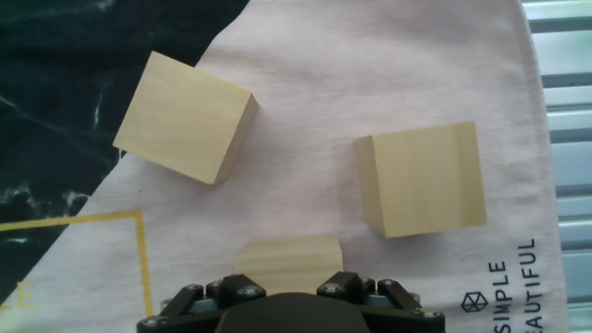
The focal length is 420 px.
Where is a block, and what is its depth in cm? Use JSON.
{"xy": [190, 115], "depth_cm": 23.6}
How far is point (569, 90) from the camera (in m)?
0.301
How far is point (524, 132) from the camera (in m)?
0.292
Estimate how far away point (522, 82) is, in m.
0.287
